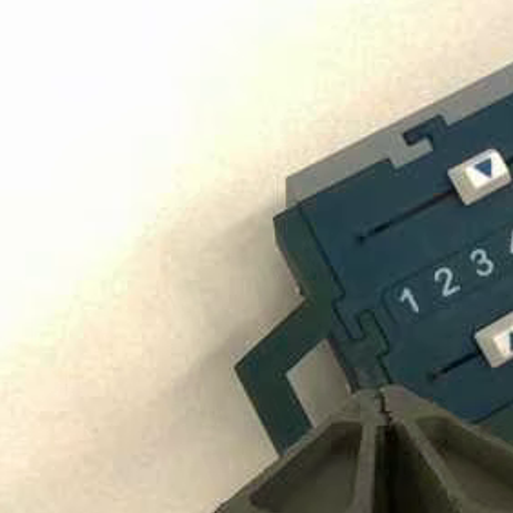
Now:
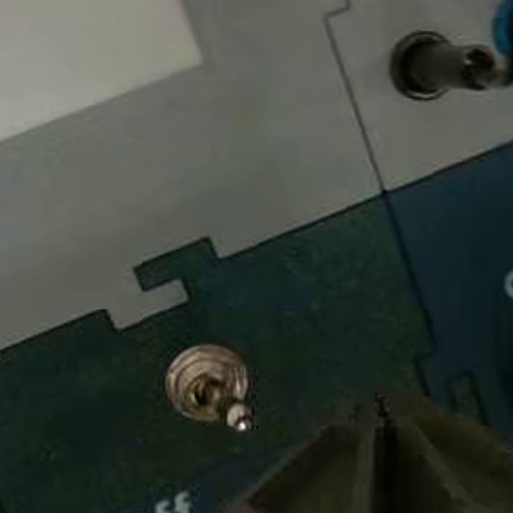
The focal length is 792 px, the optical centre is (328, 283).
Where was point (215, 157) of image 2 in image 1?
out of view
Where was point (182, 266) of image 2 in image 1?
out of view
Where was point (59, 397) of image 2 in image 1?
out of view
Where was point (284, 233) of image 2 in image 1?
out of view
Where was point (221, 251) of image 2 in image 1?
out of view
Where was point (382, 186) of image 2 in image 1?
out of view
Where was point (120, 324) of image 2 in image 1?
out of view
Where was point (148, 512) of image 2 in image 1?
out of view
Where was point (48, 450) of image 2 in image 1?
out of view
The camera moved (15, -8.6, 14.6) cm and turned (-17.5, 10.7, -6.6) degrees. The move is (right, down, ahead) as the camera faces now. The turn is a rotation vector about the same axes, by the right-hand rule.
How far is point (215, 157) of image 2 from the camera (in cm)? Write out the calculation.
Match in image 1: out of view, so can't triangulate
Depth by eye ≈ 15.7 cm
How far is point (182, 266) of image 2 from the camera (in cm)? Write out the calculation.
Match in image 1: out of view, so can't triangulate
Depth by eye ≈ 16.1 cm
